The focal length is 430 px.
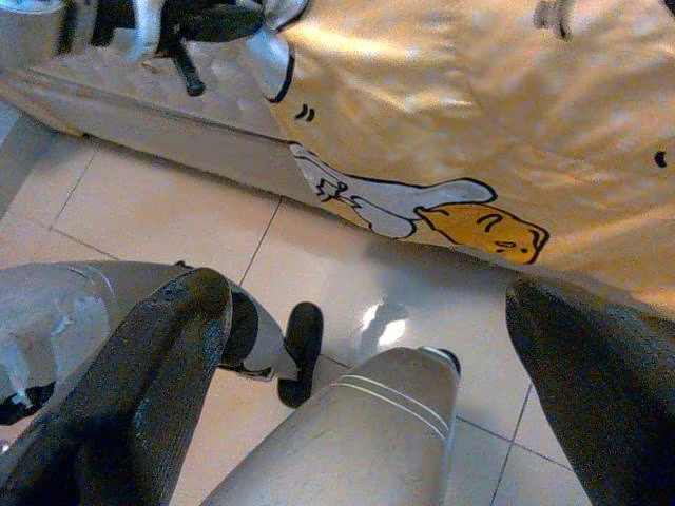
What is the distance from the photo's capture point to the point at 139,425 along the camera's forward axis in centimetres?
6.1

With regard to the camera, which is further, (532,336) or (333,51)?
(333,51)

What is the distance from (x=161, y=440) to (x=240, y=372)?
0.413 meters

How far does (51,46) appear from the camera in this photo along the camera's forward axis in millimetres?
255

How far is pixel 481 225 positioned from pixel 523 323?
1.350ft

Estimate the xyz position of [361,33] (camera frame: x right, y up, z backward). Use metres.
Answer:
(0.017, 0.158, -0.312)

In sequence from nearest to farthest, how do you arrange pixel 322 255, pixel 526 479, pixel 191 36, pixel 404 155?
pixel 191 36 < pixel 404 155 < pixel 526 479 < pixel 322 255

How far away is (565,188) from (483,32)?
163mm

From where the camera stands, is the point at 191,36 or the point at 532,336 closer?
the point at 532,336

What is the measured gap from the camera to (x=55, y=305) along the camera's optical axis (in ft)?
0.816

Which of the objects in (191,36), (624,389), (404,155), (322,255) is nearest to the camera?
(624,389)

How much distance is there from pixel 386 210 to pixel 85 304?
0.334 m

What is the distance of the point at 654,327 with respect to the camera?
0.070 m

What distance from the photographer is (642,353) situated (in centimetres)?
6.4

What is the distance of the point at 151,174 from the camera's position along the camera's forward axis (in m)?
0.940

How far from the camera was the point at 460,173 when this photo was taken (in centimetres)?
40.2

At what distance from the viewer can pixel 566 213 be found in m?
0.402

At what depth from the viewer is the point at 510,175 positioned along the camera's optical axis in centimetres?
39.2

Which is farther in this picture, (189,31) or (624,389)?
(189,31)

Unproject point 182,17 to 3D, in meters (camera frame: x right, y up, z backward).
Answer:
(-0.107, 0.161, -0.295)

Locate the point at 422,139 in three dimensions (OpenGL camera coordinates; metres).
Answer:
(0.072, 0.095, -0.367)

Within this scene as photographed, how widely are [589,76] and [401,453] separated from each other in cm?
25.4
